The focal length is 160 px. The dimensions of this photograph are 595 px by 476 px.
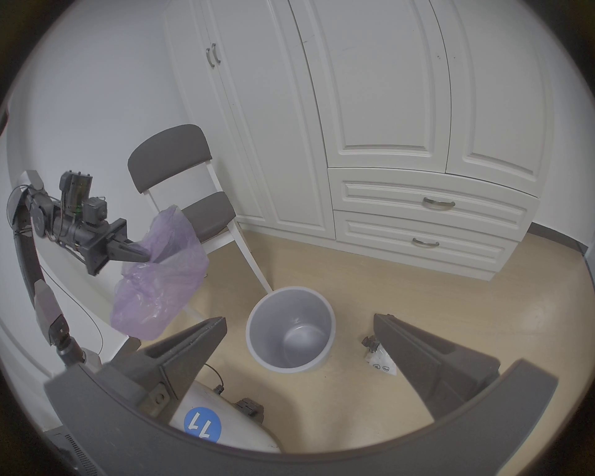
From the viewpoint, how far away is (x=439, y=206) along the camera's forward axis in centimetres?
42.0

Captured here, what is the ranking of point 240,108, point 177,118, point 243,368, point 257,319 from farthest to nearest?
point 177,118
point 240,108
point 243,368
point 257,319

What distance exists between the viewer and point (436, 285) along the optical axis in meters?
0.542

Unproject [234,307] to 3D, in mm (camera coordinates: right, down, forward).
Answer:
(-304, 327, 705)

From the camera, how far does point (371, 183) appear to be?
1.684 feet

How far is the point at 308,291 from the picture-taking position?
431 millimetres

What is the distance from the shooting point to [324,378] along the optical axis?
16.29 inches

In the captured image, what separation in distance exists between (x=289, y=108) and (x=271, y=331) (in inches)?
29.89

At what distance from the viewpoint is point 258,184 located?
31.69 inches

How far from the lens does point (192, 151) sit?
0.578 m

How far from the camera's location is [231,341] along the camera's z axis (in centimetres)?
57.4

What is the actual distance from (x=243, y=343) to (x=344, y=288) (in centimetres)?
48.3

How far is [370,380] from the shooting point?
374 mm

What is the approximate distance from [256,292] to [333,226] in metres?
0.488

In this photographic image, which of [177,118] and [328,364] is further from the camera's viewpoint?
[177,118]

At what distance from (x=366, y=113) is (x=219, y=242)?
0.602 m

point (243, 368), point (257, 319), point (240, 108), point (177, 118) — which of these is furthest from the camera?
point (177, 118)

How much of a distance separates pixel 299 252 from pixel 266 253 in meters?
0.204

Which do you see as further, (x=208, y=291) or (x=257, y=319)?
(x=208, y=291)

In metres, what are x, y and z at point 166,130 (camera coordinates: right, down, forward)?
(-0.565, -0.465, 0.486)

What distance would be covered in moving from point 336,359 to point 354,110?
792 millimetres

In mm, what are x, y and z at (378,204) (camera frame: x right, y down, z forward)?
(299, -126, 548)

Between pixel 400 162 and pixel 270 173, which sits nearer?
pixel 400 162
